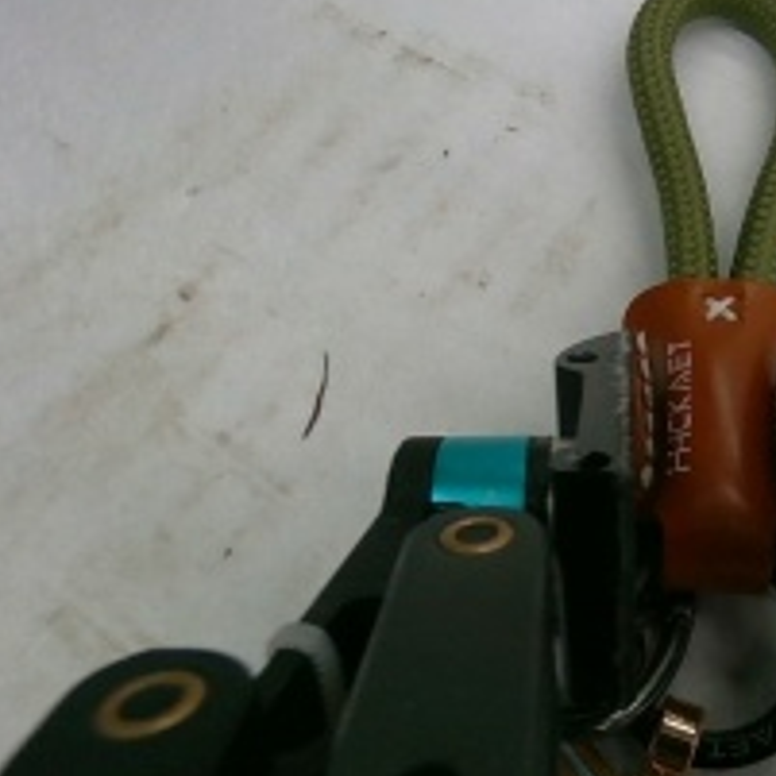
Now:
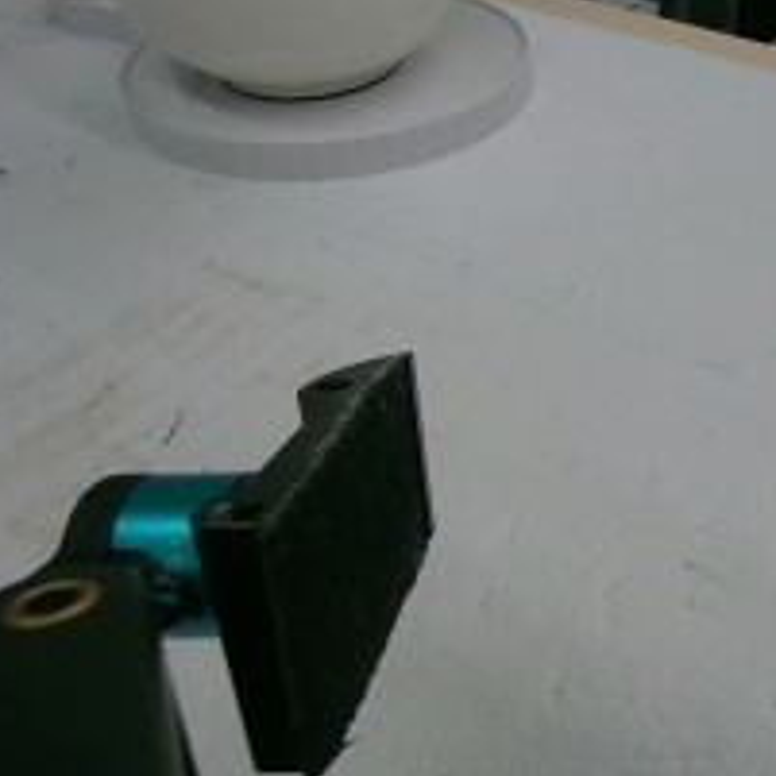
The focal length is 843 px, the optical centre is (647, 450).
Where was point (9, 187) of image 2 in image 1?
out of view
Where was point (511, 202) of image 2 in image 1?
out of view
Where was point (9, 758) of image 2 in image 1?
on the gripper
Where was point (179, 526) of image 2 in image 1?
on the gripper
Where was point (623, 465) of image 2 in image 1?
out of view
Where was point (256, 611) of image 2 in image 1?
on the gripper
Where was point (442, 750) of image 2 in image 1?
out of view
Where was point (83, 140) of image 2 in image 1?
out of view
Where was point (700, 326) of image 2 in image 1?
out of view
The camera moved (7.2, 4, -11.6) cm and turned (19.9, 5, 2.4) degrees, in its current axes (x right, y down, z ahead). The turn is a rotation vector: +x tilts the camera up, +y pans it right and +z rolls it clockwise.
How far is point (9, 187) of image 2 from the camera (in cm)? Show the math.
In image 1: out of view, so can't triangulate
Estimated depth: about 30.3 cm
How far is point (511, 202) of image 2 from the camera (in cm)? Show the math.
In image 1: out of view, so can't triangulate
Estimated depth: about 30.3 cm
